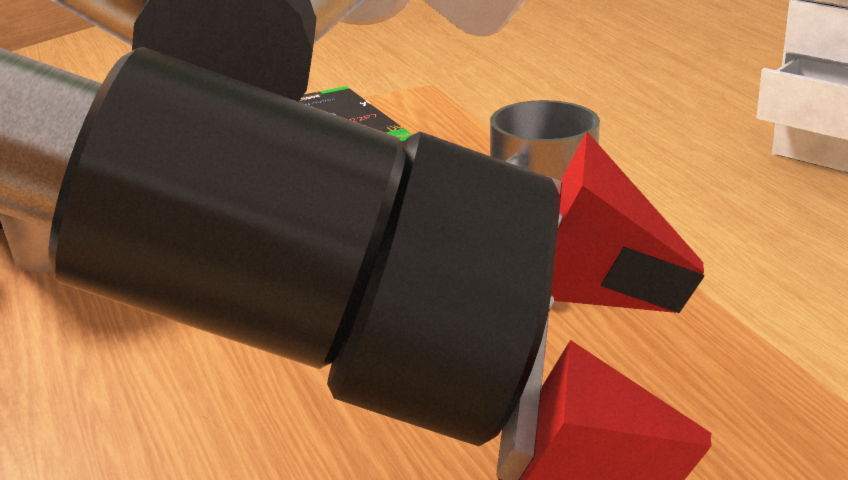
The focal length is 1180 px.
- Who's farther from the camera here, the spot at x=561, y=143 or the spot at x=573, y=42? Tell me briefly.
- The farther one is the spot at x=573, y=42.
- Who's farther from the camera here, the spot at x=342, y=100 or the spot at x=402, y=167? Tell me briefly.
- The farther one is the spot at x=342, y=100.
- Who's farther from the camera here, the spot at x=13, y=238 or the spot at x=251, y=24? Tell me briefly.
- The farther one is the spot at x=13, y=238.
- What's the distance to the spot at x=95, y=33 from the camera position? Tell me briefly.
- Its depth is about 371.6 cm.
